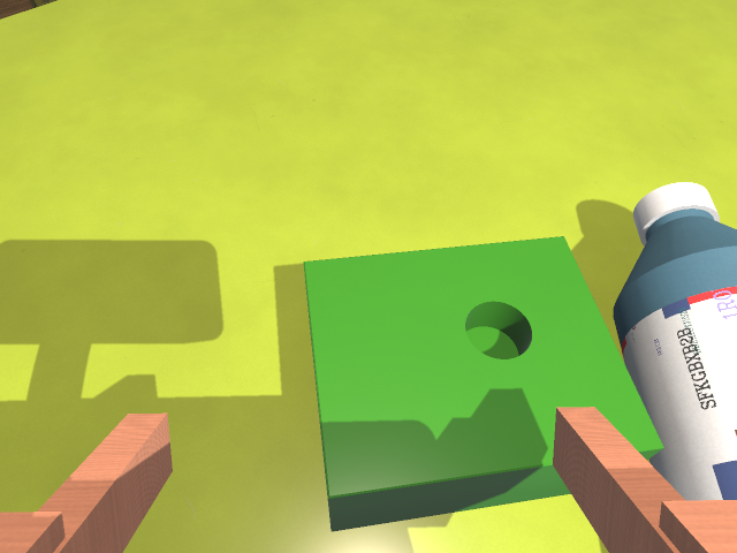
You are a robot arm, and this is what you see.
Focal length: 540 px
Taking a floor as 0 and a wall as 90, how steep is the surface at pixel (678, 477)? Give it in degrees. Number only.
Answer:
82
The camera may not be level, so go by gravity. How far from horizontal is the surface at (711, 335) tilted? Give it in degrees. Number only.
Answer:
41
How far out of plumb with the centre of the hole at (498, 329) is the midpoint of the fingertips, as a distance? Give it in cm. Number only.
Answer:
6.3
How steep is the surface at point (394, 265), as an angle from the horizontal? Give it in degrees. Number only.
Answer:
0
